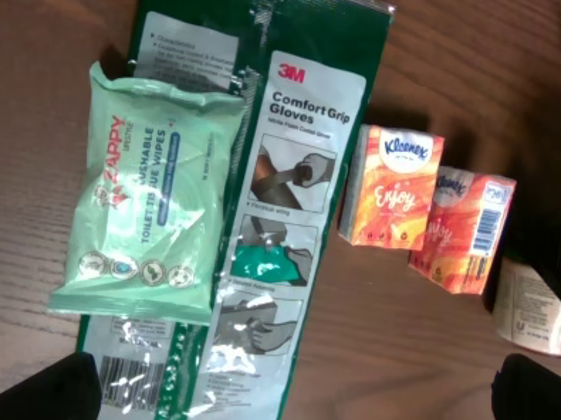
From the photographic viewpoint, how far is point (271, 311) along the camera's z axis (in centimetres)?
28.5

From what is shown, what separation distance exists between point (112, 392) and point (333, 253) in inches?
6.32

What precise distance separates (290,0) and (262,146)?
3.28 inches

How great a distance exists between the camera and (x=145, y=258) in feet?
0.808

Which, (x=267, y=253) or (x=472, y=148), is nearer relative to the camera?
(x=267, y=253)

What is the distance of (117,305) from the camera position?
25.0 centimetres

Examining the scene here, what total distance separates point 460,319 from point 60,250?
284mm

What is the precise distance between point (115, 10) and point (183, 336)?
18.7cm

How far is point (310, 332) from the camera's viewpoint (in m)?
0.317

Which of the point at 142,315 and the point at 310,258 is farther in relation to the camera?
the point at 310,258

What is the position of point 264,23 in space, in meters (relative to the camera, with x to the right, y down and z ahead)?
(-0.009, -0.104, 0.258)

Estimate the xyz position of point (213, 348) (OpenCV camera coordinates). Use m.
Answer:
(-0.041, 0.085, 0.282)

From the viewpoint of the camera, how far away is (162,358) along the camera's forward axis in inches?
10.91

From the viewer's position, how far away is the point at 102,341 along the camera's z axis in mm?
269

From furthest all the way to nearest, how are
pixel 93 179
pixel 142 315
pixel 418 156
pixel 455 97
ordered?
pixel 455 97 → pixel 418 156 → pixel 142 315 → pixel 93 179

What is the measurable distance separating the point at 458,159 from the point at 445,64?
6.5 cm

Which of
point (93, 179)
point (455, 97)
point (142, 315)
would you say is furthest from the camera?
point (455, 97)

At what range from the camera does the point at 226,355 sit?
285 millimetres

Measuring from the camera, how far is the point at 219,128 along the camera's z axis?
0.798 ft

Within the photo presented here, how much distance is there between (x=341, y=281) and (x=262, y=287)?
0.063 metres

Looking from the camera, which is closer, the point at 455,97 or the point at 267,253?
the point at 267,253

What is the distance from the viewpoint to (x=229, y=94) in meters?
0.256

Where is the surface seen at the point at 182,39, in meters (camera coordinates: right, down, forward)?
(-0.052, -0.091, 0.249)
